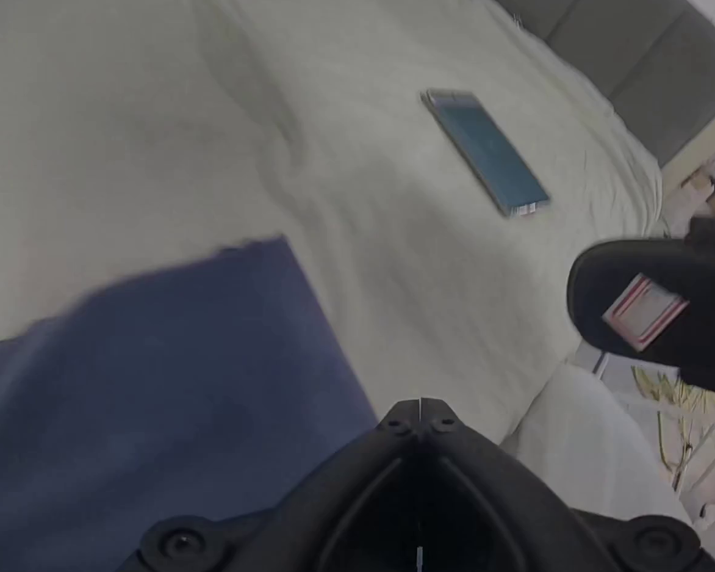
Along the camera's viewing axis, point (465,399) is 19.9 centimeters out.
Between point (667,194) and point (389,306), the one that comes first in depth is point (389,306).
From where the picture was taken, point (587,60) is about 44.0 centimeters away.
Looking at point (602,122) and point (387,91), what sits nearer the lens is point (387,91).
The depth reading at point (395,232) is 23.5 centimeters.
